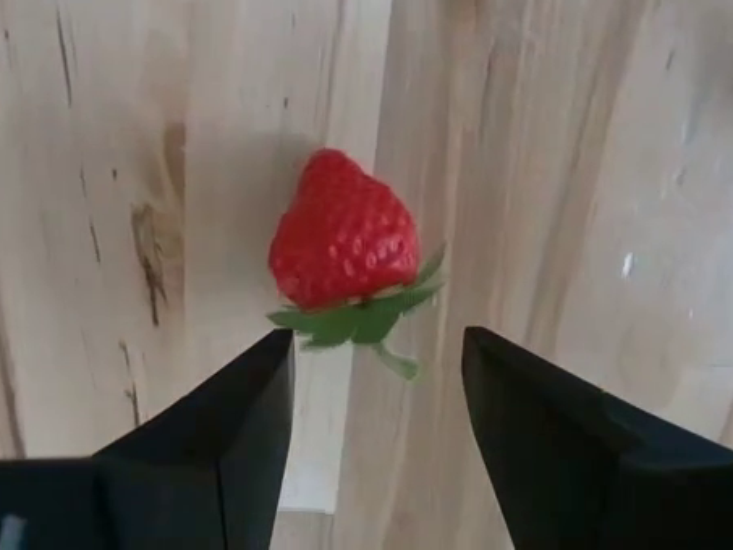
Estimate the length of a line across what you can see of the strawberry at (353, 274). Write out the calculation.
Actual size ≈ 3.5 cm
Opposite edges: (332, 346), (382, 184)
Size in the image = √((382 - 332)² + (346 - 184)²) = 170 px
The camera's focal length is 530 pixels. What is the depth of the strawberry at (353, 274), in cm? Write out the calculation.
Distance from the camera = focal length × actual size / size in the image = 530 × 3.5 / 170 = 10.9 cm
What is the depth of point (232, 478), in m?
0.063
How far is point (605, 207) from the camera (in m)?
0.127
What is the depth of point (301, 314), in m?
0.110
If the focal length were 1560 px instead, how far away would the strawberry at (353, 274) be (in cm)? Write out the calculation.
Distance from the camera = focal length × actual size / size in the image = 1560 × 3.5 / 170 = 32.1 cm
